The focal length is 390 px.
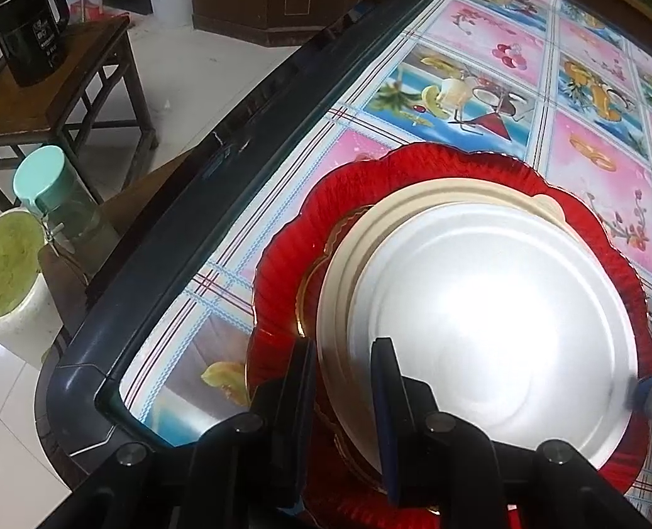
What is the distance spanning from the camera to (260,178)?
0.20 meters

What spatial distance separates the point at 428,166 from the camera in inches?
6.42

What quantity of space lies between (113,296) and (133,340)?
0.081 feet

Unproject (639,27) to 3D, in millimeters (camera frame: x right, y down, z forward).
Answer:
(923, -690, 693)

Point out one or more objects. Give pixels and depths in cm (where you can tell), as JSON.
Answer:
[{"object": "patterned tablecloth", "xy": [599, 150], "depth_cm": 24.8}, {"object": "black bucket", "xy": [27, 31]}, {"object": "white tub", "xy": [8, 282]}, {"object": "green-lidded jar", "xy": [52, 194], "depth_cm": 25.4}, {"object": "silver metal plate", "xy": [486, 326], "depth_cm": 13.9}, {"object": "cream plate", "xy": [410, 207], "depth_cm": 14.4}]

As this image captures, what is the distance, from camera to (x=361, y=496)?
0.401 feet

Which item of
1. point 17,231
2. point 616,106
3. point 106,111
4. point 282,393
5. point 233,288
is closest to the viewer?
point 282,393

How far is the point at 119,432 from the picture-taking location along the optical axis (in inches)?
5.13

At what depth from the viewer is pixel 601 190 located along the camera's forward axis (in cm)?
22.8

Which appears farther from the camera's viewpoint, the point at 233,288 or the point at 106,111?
the point at 106,111

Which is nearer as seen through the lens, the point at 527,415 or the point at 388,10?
the point at 527,415

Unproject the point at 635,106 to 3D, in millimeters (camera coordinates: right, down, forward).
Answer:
(340, -171, 299)

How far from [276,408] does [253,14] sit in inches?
56.75

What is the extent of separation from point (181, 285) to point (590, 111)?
1.161 ft

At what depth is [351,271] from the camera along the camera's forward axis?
0.433 ft

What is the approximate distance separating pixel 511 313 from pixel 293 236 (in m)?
0.09

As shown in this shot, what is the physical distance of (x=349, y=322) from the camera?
12.5 centimetres

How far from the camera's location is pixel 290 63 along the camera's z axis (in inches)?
10.12
